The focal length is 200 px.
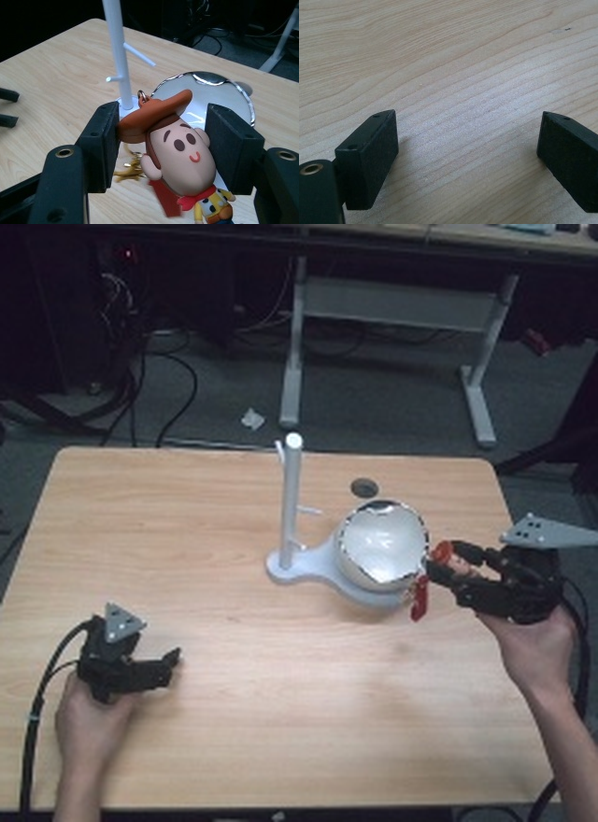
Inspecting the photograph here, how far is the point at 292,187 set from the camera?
5.5cm

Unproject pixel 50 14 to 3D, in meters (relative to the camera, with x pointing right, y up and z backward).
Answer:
(-0.509, 0.499, -1.023)

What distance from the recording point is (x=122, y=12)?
1.477 m

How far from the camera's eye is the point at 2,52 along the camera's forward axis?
0.881 meters

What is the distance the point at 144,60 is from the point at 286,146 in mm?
254

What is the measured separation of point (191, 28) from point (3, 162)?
5.322 ft

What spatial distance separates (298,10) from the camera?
1.253 metres

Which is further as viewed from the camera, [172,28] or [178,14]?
[172,28]

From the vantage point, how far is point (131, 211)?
0.262 meters

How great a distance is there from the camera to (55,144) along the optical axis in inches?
13.45

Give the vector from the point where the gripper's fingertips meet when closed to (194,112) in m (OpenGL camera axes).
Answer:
(0.059, 0.006, -0.191)

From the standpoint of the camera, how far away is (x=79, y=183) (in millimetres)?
55

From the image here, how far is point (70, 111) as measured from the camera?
39.3 cm

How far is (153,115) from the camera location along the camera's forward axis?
9.2 cm

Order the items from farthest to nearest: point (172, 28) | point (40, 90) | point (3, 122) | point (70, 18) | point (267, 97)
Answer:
point (172, 28)
point (70, 18)
point (40, 90)
point (267, 97)
point (3, 122)

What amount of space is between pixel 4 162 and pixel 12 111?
0.404 feet

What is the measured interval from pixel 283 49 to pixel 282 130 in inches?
55.89

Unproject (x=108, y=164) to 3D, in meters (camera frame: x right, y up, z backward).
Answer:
(-0.016, -0.021, -0.079)

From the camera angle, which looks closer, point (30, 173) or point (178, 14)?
point (30, 173)

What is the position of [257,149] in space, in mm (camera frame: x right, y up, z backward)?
(39, -14, -74)

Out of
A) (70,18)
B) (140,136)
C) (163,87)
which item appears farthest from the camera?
(70,18)

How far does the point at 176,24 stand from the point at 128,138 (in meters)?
1.645

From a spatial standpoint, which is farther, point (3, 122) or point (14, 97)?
point (14, 97)

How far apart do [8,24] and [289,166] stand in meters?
1.111

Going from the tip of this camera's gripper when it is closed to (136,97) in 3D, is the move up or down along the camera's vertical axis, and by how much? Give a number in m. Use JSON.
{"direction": "up", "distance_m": 0.034}

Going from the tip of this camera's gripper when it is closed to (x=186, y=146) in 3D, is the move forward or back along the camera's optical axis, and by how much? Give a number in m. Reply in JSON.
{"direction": "back", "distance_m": 0.026}

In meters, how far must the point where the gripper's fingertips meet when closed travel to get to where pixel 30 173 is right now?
0.287
